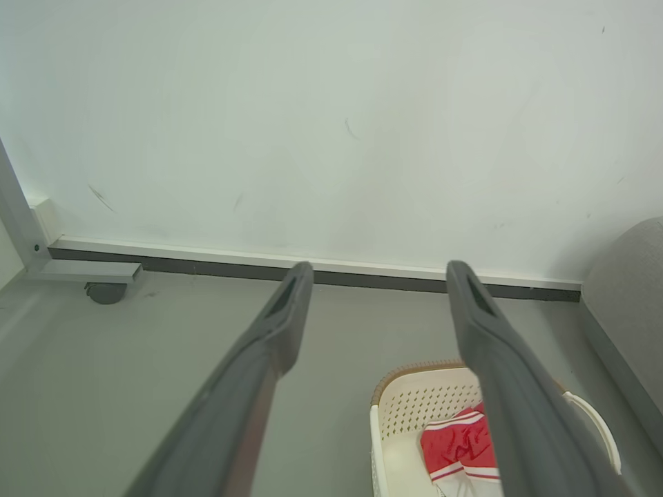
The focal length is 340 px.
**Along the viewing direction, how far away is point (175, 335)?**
Close to 67.3 centimeters.

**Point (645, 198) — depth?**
Its depth is about 66.1 centimeters.

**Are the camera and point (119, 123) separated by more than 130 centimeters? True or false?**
false

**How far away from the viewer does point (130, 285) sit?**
77.2 centimeters from the camera.

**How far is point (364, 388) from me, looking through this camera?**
I'd say 59.8 centimeters.

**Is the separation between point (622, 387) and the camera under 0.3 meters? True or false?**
false

